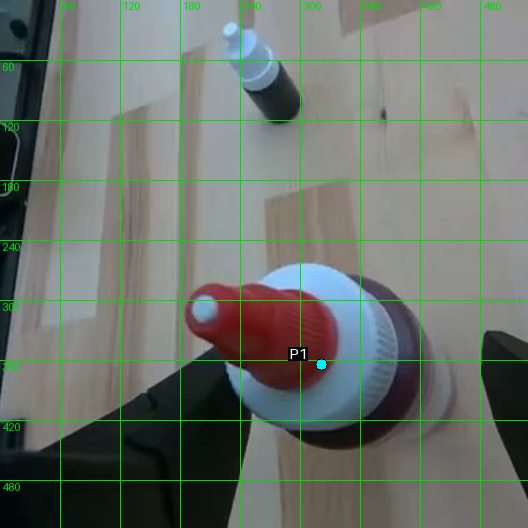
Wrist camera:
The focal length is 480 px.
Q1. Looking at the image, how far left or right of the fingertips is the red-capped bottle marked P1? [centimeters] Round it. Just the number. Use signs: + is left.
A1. 1

